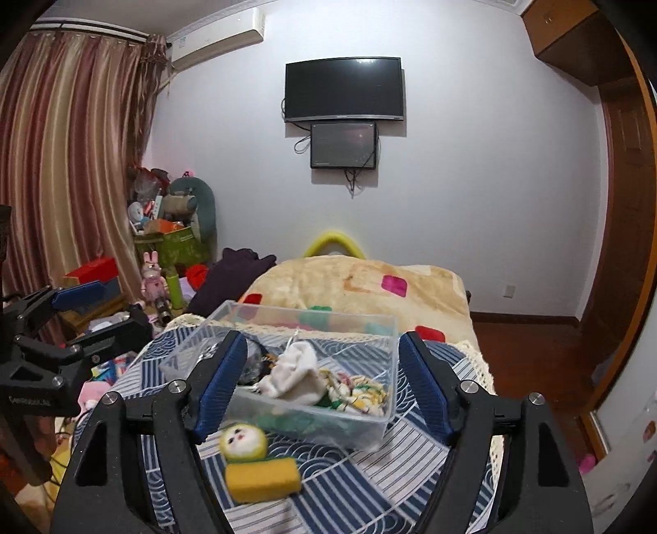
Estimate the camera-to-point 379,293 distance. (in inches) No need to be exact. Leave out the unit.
28
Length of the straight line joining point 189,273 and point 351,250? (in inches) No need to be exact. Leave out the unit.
38
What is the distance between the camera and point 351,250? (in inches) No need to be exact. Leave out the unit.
62
